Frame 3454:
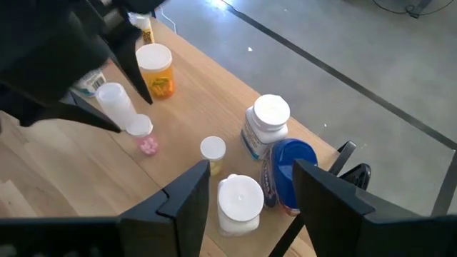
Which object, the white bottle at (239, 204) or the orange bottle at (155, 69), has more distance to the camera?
orange bottle
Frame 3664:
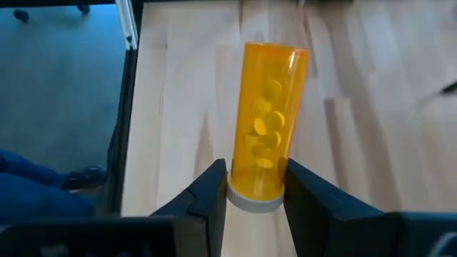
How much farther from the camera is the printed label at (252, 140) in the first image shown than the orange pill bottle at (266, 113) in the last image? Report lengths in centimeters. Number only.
18.7
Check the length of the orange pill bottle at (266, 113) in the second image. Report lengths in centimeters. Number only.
6.2
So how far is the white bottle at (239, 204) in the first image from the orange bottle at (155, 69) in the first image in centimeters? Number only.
19.1
